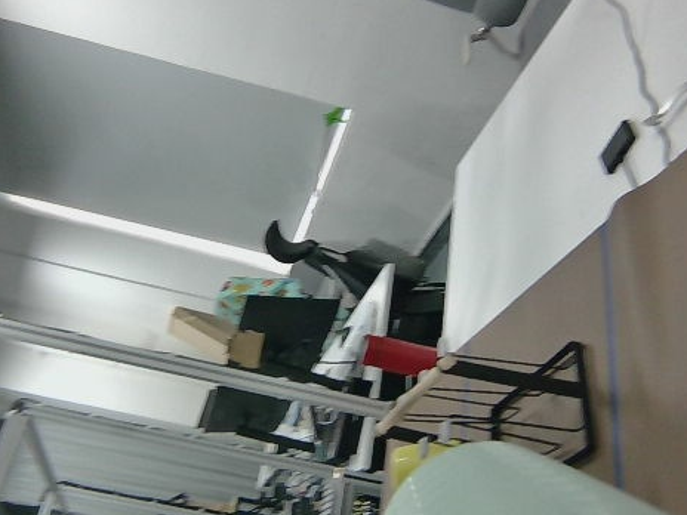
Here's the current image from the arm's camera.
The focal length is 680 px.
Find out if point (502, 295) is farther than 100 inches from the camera No.
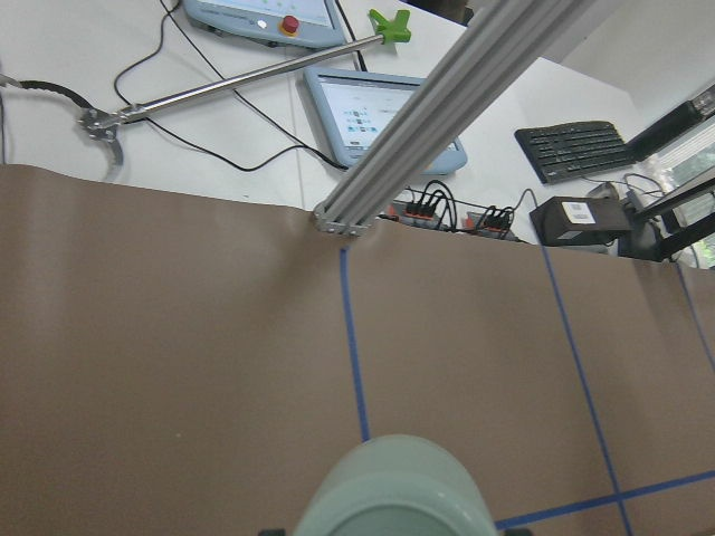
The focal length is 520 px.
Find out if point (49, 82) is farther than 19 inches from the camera Yes.
